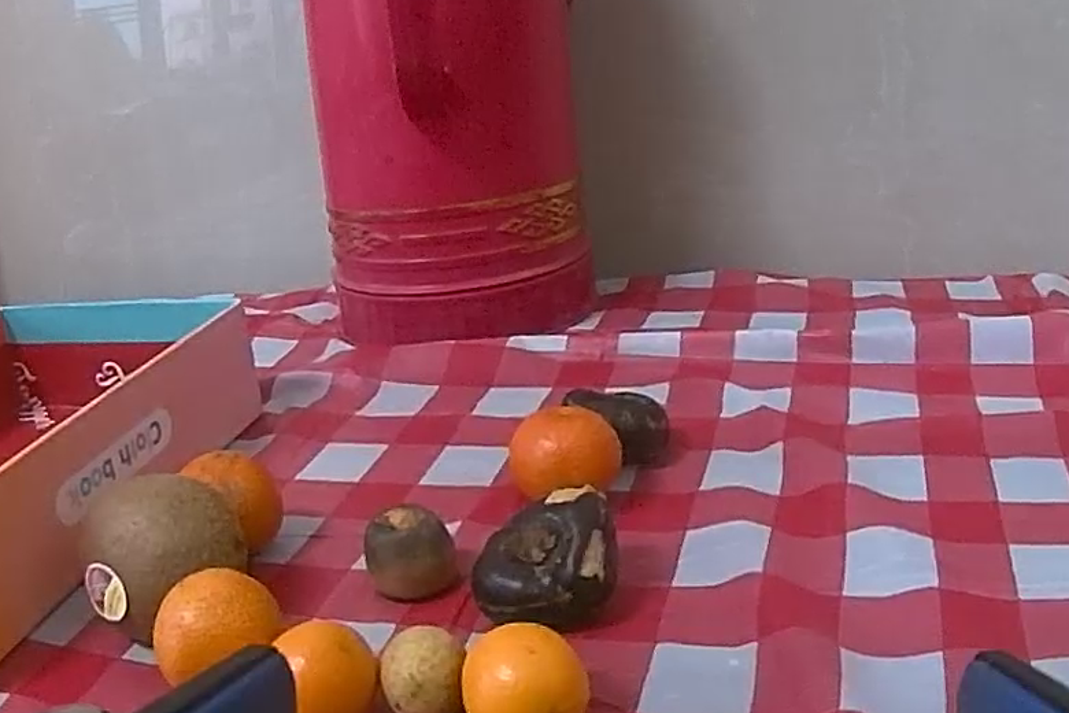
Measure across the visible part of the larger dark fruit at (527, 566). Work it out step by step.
Real span ≈ 4.5 cm
Endpoints: (470, 575), (616, 554)
Span in the image = √((616 - 470)² + (575 - 554)²) = 148 px
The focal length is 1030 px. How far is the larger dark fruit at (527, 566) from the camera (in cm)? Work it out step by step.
Depth = focal length × real span / span in the image = 1030 × 4.5 / 148 = 31.3 cm
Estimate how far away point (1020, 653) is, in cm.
26.9
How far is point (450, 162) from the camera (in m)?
0.495
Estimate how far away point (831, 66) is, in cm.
58.5
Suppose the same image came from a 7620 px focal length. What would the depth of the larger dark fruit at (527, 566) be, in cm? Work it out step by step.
Depth = focal length × real span / span in the image = 7620 × 4.5 / 148 = 231.7 cm
